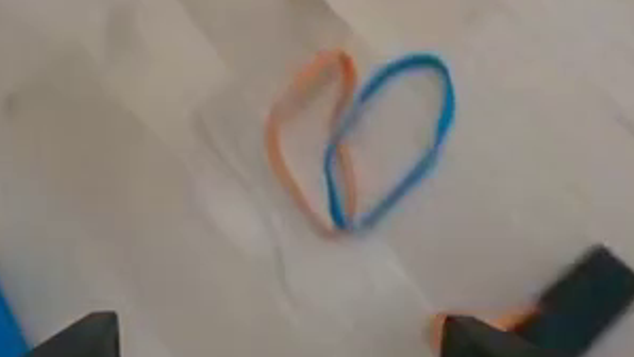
**Looking at this photo, what's the depth of the surface at (60, 270), in cm? Return JSON.**
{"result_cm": 28.3}

**please estimate depth for the surface at (67, 200)
Answer in cm. Return JSON.**
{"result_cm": 29.1}

**What's the spatial distance between the surface at (67, 200) and the surface at (60, 270), in cm? Return JSON.**
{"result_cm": 3.1}

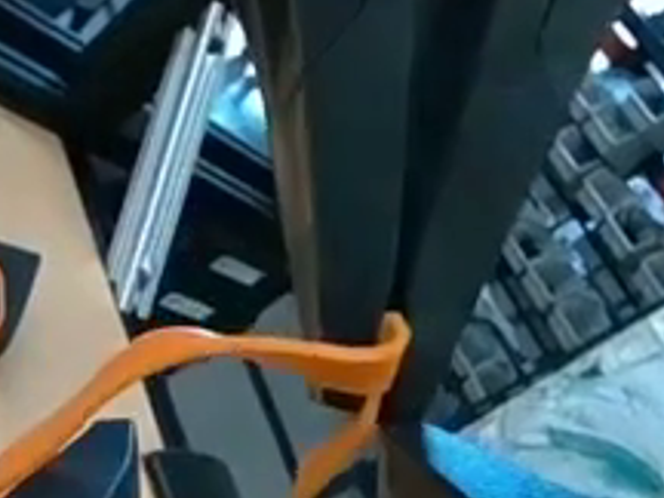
**Looking at this photo, what's the depth of the surface at (164, 312), in cm? Return JSON.**
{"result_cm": 62.8}

**please estimate depth for the surface at (213, 238)
Answer in cm. Return JSON.**
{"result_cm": 61.0}

**What's the spatial distance between the surface at (4, 99) and the surface at (367, 296), in cm? Return JSON.**
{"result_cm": 40.1}

